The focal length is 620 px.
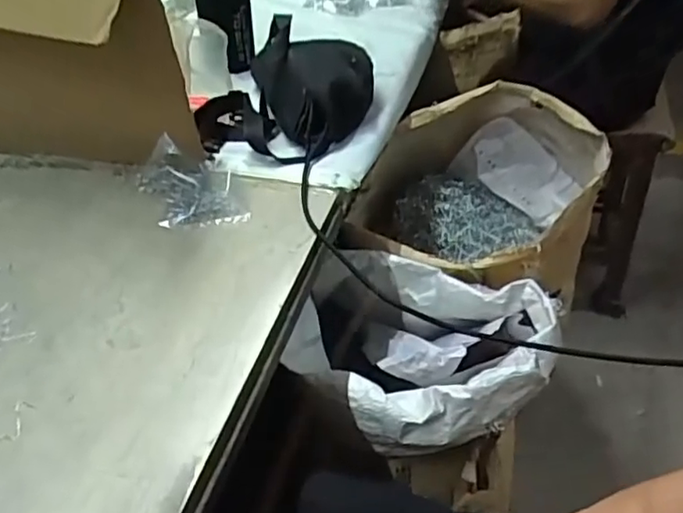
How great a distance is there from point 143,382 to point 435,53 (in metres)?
1.03

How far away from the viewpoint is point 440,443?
2.107 feet

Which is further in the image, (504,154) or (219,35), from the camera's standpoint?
(504,154)

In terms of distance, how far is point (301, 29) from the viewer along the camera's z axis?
126.3 cm

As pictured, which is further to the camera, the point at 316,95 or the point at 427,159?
the point at 427,159

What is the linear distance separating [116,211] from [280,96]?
0.849ft

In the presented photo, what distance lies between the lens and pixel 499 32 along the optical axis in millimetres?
1400

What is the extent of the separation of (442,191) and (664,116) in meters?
0.66

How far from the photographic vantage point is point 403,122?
3.152ft

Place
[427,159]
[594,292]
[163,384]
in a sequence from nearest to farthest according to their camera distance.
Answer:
[163,384] → [427,159] → [594,292]

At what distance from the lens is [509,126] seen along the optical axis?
1032mm

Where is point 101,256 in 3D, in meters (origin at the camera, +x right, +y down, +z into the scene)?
(-0.241, 0.000, 0.623)

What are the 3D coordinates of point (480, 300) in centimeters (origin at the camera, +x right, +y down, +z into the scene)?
(16.1, 5.1, 71.4)

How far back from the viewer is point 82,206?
69.9 cm

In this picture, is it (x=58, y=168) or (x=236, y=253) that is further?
(x=58, y=168)

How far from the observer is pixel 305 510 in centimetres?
55.4

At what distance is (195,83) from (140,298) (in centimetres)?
39.6

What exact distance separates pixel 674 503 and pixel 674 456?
1084 millimetres

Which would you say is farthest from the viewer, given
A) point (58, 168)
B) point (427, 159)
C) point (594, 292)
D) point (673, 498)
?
point (594, 292)

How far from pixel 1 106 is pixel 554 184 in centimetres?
84.4

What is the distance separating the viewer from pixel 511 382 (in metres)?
0.63

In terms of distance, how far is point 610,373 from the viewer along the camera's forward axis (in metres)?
1.44

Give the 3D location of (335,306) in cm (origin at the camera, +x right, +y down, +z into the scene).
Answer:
(-0.9, 7.4, 90.2)
